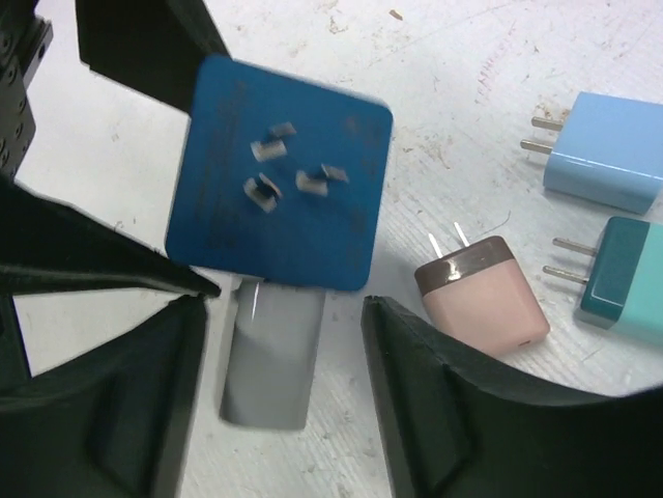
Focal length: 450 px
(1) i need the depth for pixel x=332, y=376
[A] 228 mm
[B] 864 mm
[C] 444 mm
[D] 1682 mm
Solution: A
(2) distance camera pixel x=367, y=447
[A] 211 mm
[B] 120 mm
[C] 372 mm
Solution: A
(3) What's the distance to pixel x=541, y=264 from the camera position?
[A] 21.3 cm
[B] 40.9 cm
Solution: A
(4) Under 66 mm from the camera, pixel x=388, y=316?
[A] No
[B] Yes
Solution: A
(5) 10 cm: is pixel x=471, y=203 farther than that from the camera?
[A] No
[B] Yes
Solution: B
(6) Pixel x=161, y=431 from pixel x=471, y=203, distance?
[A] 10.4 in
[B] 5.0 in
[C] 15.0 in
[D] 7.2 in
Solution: D
